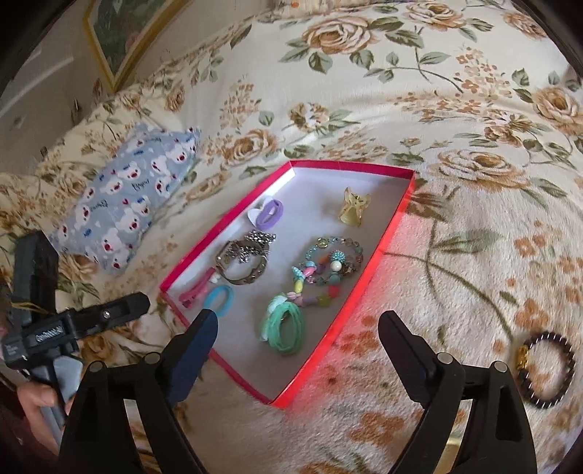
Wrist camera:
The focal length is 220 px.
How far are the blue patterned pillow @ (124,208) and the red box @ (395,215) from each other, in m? It's about 0.618 m.
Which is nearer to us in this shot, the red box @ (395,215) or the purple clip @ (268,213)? That's the red box.
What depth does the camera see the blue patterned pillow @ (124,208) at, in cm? 46.2 cm or so.
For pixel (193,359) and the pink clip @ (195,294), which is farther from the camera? The pink clip @ (195,294) is further away.
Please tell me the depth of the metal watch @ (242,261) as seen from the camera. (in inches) It's about 10.0 in away.
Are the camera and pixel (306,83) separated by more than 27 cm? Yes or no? Yes
